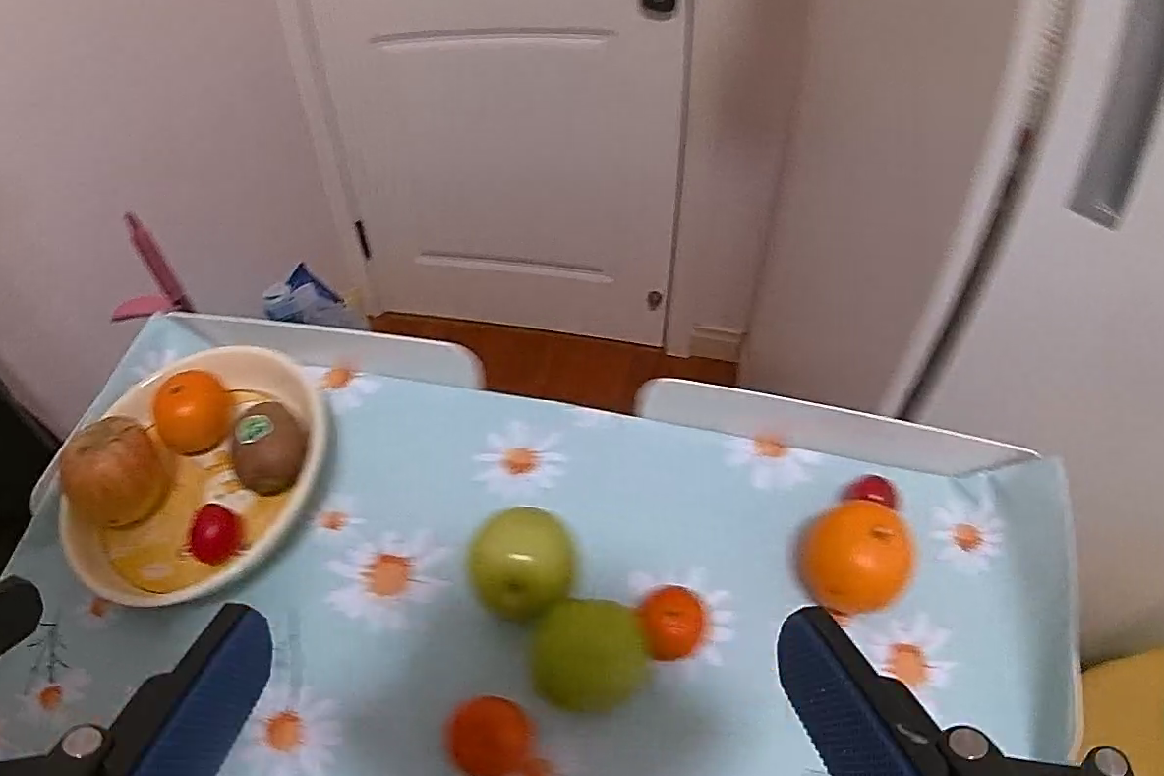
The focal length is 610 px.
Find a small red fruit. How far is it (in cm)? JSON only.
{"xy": [214, 532], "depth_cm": 30.7}
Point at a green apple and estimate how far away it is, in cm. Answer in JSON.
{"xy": [520, 554], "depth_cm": 26.9}
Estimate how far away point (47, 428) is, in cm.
64.7
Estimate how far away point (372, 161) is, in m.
1.23
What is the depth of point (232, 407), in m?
0.38
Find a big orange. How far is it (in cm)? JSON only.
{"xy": [853, 554], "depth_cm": 25.6}
